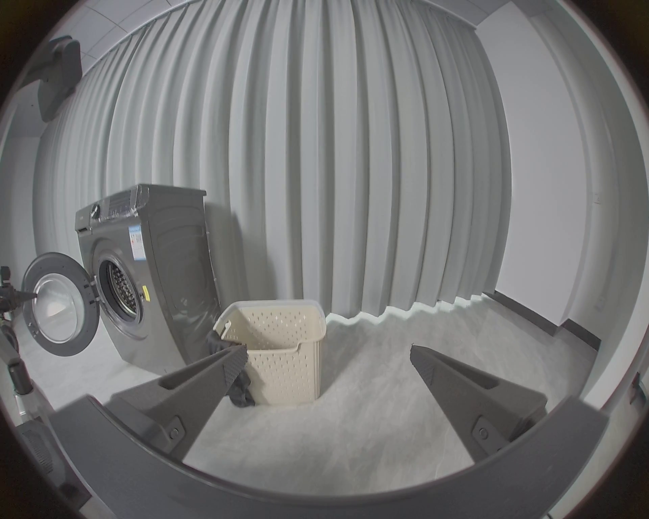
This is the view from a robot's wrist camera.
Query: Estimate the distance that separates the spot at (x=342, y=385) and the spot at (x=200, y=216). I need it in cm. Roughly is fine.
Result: 103 cm
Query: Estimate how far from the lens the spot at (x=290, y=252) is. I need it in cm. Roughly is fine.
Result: 99 cm
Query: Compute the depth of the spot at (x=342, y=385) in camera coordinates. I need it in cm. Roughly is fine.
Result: 67 cm
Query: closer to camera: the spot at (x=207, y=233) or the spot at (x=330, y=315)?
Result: the spot at (x=207, y=233)
